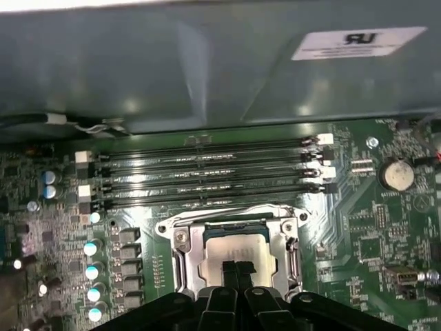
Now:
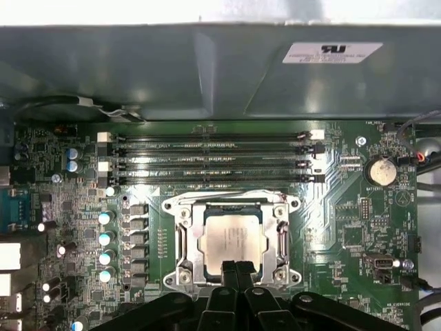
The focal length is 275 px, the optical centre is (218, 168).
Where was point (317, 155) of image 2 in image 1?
[325, 161]
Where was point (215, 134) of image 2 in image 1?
[210, 144]
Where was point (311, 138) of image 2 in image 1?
[319, 143]
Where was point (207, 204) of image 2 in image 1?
[205, 224]
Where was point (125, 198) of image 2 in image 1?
[113, 223]
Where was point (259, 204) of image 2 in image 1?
[264, 220]
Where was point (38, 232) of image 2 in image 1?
[15, 269]
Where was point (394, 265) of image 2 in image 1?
[419, 278]
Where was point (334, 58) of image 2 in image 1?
[358, 51]
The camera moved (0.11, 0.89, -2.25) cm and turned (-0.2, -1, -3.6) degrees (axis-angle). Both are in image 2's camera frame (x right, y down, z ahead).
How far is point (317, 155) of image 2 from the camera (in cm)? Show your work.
Match in image 1: (325, 161)
Lens distortion: small
Without the rotation = (325, 161) rotated by (0.2, 1, 3.6) degrees = (331, 167)
Parallax in x = 331 − 317 = 14 px
Pixels from centre = 331 − 218 = 113 px
Depth = (focal length × move right − pixels from centre × move ahead) ÷ parallax = (275 × 0.11 − 113 × (-2.25)) ÷ 14 = (30.25 − (-254.25)) ÷ 14 = 284.5 ÷ 14 = 20.3 cm
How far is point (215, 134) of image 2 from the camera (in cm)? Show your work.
Match in image 1: (210, 144)
Lens distortion: small
Without the rotation = (210, 144) rotated by (0.2, 1, 3.6) degrees = (216, 143)
Parallax in y = 143 − 134 = 9 px, too small to triangulate
Depth ≈ 20.2 cm
